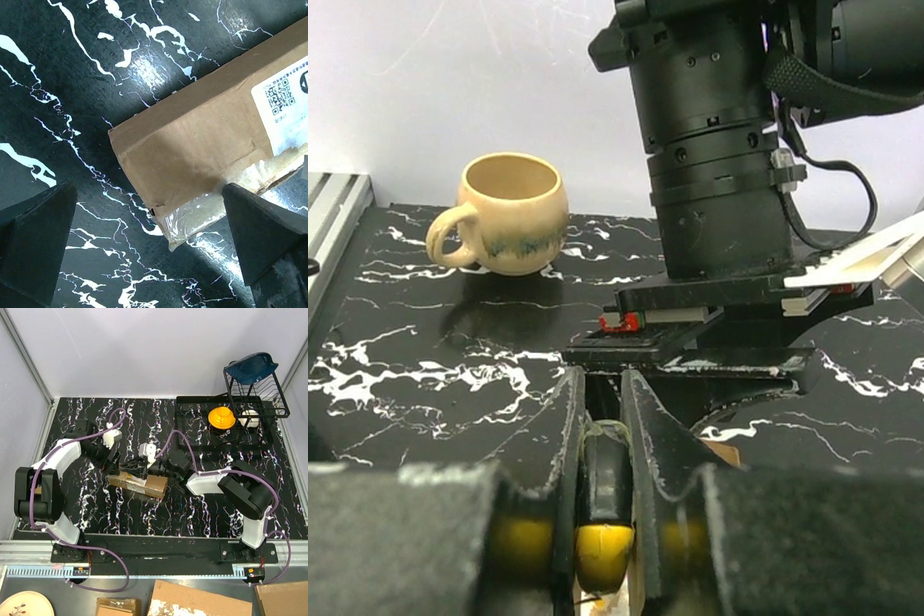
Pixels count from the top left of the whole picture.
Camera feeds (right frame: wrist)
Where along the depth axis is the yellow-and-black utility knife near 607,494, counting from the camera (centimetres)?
9.5
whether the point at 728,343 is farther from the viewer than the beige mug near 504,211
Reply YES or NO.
NO
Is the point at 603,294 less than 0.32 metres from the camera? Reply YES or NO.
NO
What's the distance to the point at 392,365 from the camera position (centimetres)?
37.7
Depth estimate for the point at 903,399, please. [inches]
16.4
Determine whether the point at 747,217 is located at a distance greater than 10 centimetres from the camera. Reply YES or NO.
YES
